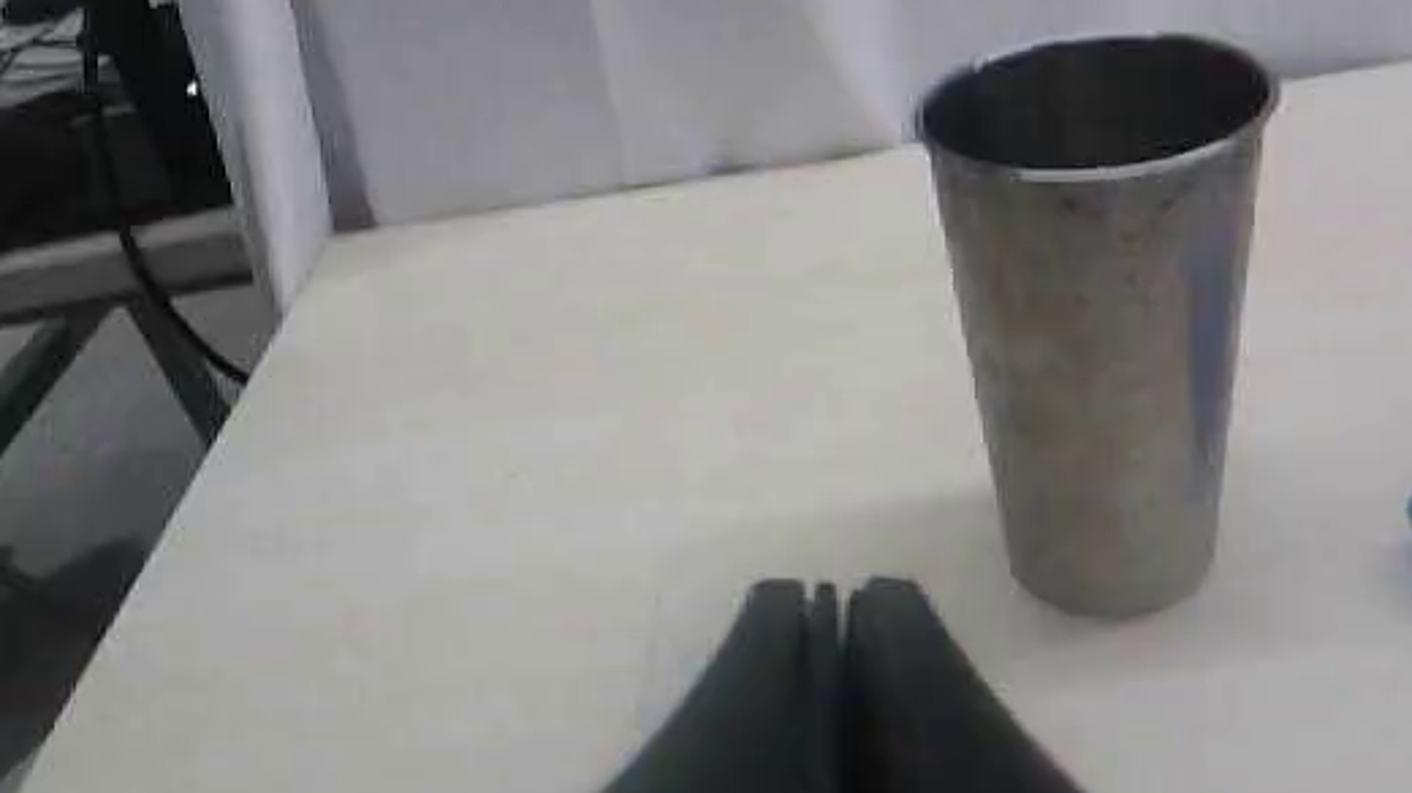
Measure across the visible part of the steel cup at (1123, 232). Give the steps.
True span ≈ 15.1 cm
Endpoints: (1083, 42), (1199, 584)
Apparent span = √((1199 - 1083)² + (584 - 42)²) = 554 px
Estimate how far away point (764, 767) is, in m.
0.082
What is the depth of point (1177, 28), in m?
0.665
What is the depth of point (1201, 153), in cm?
29.9
